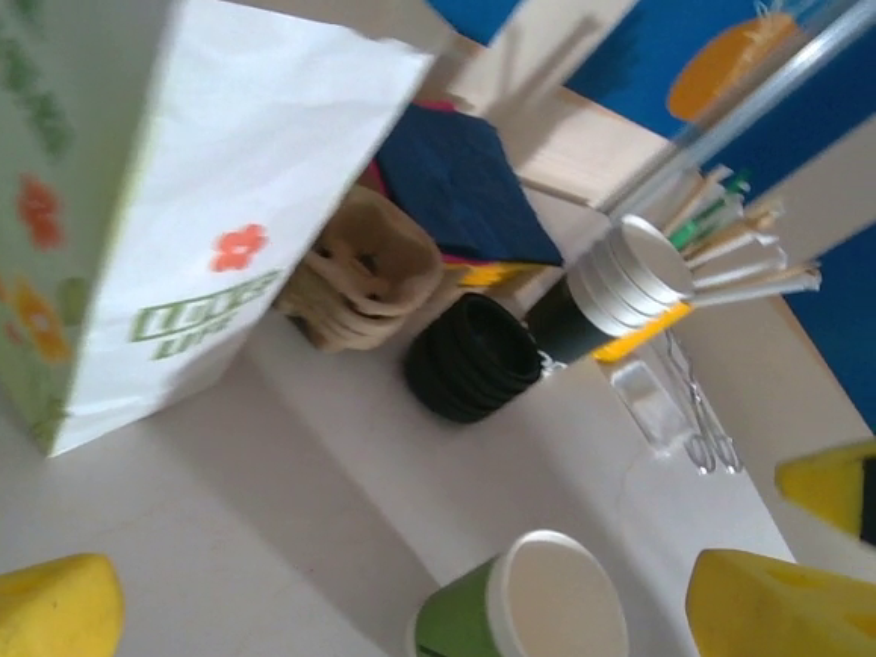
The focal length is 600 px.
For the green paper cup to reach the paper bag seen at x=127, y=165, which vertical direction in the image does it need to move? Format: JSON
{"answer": "up"}

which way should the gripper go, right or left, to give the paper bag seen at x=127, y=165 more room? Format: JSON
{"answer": "right"}

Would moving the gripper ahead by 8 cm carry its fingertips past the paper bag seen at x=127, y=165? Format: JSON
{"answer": false}

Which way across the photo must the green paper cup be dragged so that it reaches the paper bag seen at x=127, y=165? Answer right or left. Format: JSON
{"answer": "left"}

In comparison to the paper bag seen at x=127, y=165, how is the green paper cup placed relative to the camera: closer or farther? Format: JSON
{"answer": "farther"}

